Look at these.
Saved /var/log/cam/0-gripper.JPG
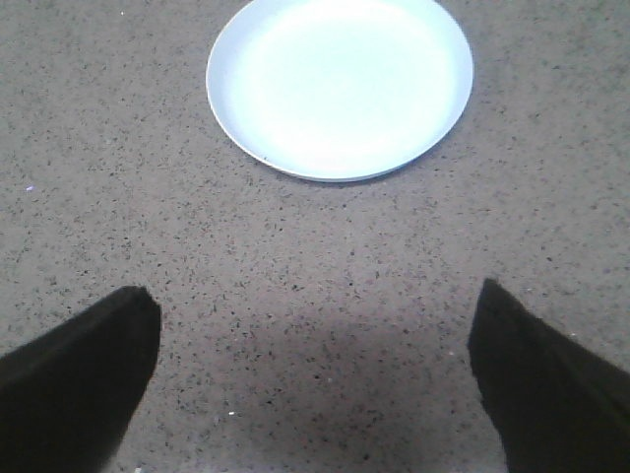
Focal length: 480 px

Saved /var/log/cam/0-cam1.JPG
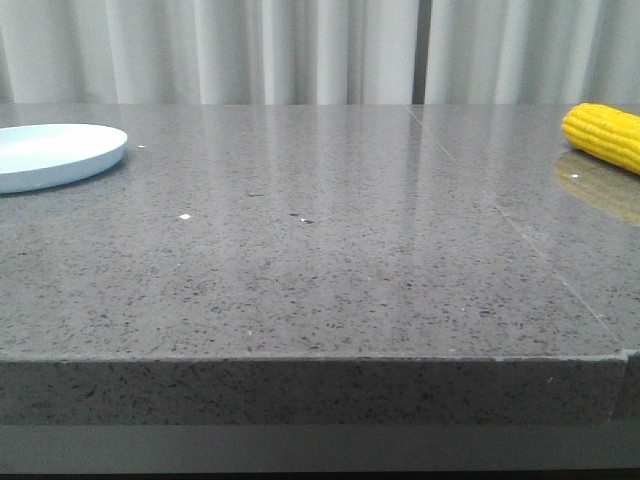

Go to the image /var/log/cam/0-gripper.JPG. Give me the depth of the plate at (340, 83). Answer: ~35.5 centimeters
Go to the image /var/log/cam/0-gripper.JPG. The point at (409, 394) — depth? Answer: ~25.6 centimeters
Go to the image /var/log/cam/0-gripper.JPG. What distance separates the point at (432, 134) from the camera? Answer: ~31.6 centimeters
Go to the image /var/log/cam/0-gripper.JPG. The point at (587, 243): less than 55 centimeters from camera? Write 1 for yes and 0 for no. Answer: 1
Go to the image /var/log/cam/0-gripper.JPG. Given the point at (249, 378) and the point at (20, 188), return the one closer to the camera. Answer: the point at (249, 378)
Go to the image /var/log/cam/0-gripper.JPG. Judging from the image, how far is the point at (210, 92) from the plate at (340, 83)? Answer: ~9.4 centimeters
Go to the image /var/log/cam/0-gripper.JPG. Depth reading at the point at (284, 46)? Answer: ~37.4 centimeters
